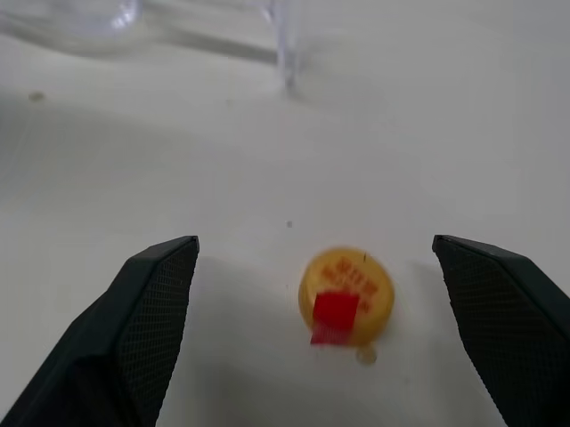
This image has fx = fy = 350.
yellow cap pixel - x=346, y=294
point x=46, y=96 distance from viewpoint - 156 mm.
point-to-point distance point x=373, y=310–point x=483, y=273 - 29 mm.
